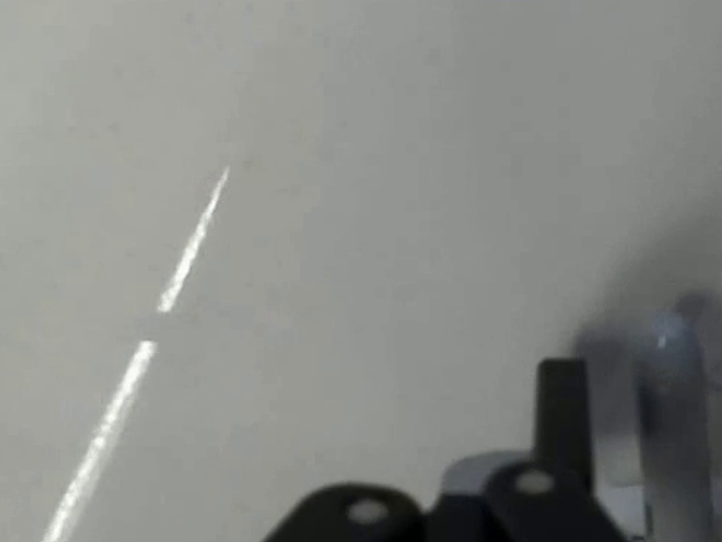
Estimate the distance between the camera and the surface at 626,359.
About 17.1cm

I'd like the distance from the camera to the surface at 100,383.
About 17.3cm

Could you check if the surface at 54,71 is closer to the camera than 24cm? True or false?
True

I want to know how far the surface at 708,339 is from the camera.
About 16.9cm

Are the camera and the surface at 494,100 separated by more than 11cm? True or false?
True

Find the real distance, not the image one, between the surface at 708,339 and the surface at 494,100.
About 5.3cm

